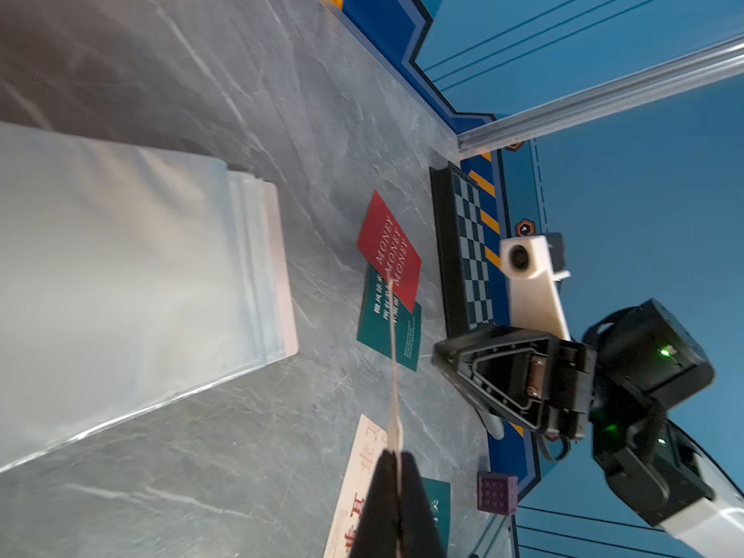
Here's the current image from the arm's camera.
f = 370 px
Query: Tell me how far into the scene the small purple box sits, measured from the camera. [m]
Result: 0.627 metres
Query: To pick up the small purple box, how wide is it across? [m]
Result: 0.068 metres
